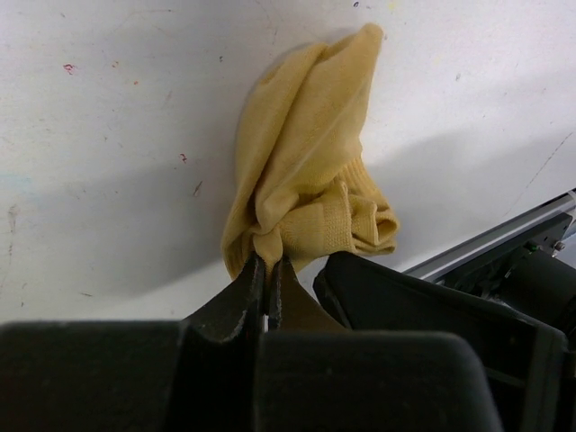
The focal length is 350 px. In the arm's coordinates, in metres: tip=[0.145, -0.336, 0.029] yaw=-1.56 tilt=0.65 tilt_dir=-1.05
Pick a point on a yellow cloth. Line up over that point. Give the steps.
Yellow cloth: pixel (309, 202)
Spot straight below the gripper: (250, 236)
Offset right in the picture ~ 0.017 m
Offset up in the picture ~ 0.022 m
Picture right, in the arm's axes = (cos(yaw), sin(yaw)) = (cos(-1.56), sin(-1.56)) = (0.011, -1.000)
Picture up, in the arm's axes = (-sin(yaw), cos(yaw)) = (1.000, 0.011)
Move = offset right * picture right + offset up * picture up = 0.017 * (0.011, -1.000) + 0.022 * (1.000, 0.011) = (0.022, -0.017) m
New position = tip + move = (0.145, -0.336) + (0.022, -0.017) = (0.167, -0.353) m
Distance to move = sqrt(0.022**2 + (-0.017)**2) = 0.028 m
Lined up to begin with (within 0.02 m)? 0.028 >= 0.02, so no
